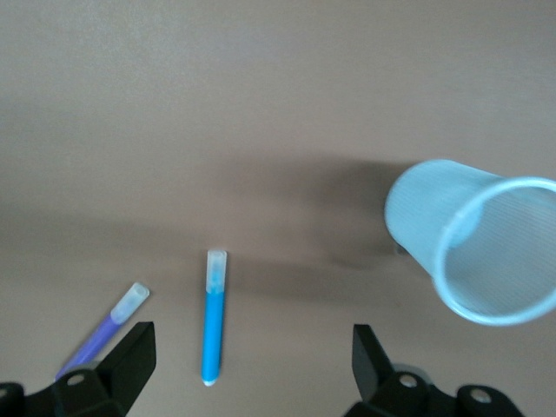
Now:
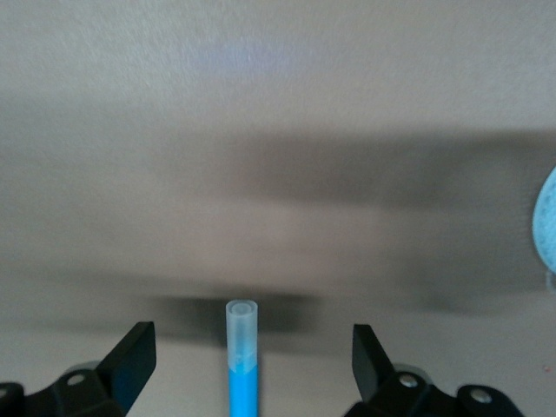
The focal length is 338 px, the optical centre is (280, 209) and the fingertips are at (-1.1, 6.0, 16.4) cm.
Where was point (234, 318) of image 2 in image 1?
[212, 258]
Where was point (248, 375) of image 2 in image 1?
[217, 296]
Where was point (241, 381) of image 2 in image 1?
[213, 300]
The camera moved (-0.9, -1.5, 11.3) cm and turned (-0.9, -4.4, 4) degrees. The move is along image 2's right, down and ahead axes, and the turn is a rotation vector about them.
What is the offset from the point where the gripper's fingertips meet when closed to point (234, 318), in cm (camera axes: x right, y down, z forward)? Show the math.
In image 1: (212, 258)
Lens distortion: small
Corrected for the turn = (212, 258) rotated by (0.9, 4.4, -4) degrees = (242, 256)
Shift in y = 256 - 318 = -62 px
Pixels from centre = 256 - 209 = 47 px
Depth = (focal length · move down - pixels from centre · move ahead) / shift = (338 · (-1.5) - 47 · 11.3) / (-62) = (-507 - 531.1) / (-62) = -1038.1 / (-62) = 16.7 cm
Right of the camera = (x - centre x) · depth / focal length = (234 - 280) · 16.7 / 338 = -2.3 cm
Down from the camera = (y - centre y) · depth / focal length = (318 - 209) · 16.7 / 338 = 5.4 cm
From the fingertips = (right, down, depth) - fingertips = (-2.3, 5.4, 16.7) - (-1.1, 6.0, 16.4) = (-1.2, -0.6, 0.3) cm
Between the fingers? yes
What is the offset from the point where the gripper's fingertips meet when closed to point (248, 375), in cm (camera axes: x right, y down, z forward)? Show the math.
In image 1: (217, 296)
Lens distortion: small
Corrected for the turn = (217, 296) rotated by (0.9, 4.4, -4) degrees = (250, 293)
Shift in y = 293 - 375 = -82 px
Pixels from centre = 293 - 209 = 84 px
Depth = (focal length · move down - pixels from centre · move ahead) / shift = (338 · (-1.5) - 84 · 11.3) / (-82) = (-507 - 949.2) / (-82) = -1456.2 / (-82) = 17.8 cm
Right of the camera = (x - centre x) · depth / focal length = (248 - 280) · 17.8 / 338 = -1.7 cm
Down from the camera = (y - centre y) · depth / focal length = (375 - 209) · 17.8 / 338 = 8.7 cm
From the fingertips = (right, down, depth) - fingertips = (-1.7, 8.7, 17.8) - (-1.1, 6.0, 16.4) = (-0.6, 2.7, 1.4) cm
Between the fingers? no
